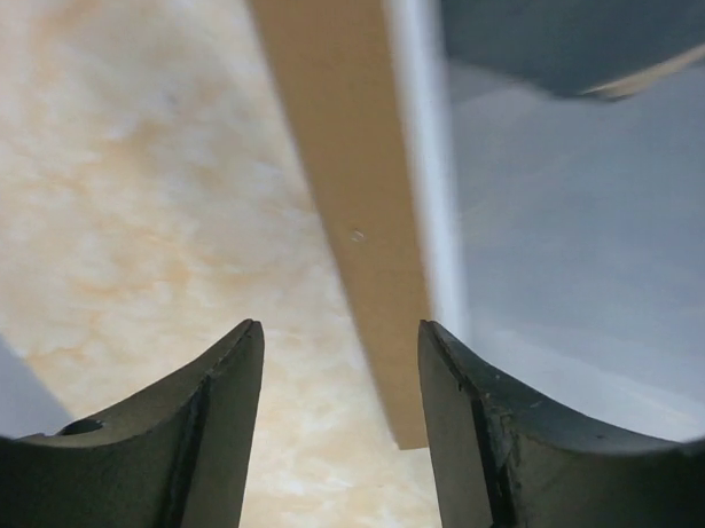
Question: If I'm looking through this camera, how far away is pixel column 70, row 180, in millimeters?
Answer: 214 mm

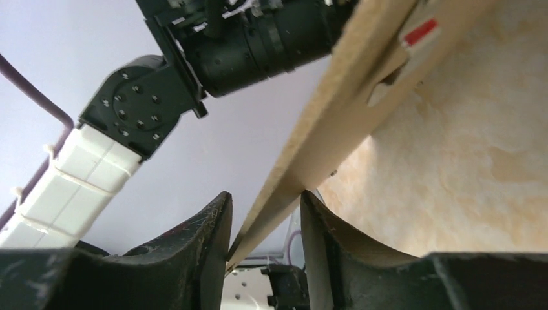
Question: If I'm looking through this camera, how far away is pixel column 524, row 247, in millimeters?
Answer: 210 mm

